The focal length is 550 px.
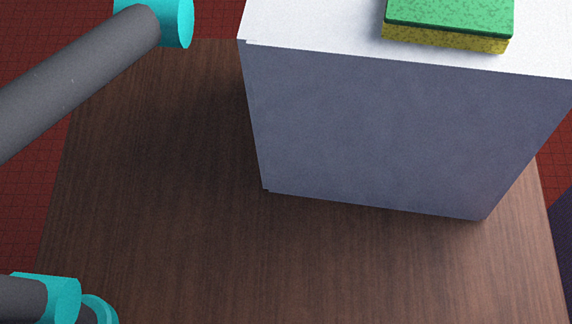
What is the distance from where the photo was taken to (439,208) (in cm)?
68.4

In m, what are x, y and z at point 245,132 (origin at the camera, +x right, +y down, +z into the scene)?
(-0.057, -0.041, 0.770)

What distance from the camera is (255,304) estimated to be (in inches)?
25.92

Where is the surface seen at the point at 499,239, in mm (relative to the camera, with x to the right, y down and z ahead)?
(266, 96, 684)

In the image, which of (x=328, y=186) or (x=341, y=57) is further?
(x=328, y=186)

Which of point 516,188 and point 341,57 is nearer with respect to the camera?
point 341,57

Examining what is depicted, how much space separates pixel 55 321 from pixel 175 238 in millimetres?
215

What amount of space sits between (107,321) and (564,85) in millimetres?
522

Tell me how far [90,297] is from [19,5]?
1680 millimetres

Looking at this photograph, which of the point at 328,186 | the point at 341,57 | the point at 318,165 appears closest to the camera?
the point at 341,57

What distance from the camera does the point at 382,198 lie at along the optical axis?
0.69m

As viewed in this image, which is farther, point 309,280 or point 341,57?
point 309,280

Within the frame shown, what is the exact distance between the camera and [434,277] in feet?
2.18

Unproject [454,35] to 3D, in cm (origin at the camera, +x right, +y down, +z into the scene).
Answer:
(13.3, -10.0, 43.4)

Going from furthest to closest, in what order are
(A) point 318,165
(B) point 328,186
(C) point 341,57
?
(B) point 328,186, (A) point 318,165, (C) point 341,57

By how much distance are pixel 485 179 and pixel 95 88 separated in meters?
0.41

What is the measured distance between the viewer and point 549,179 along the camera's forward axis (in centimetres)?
157.4

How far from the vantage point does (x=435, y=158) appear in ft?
1.89

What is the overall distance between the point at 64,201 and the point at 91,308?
173 mm

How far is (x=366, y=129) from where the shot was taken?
0.55 m

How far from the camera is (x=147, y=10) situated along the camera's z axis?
1.546 feet

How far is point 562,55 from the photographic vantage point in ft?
1.45

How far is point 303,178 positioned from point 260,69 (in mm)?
215
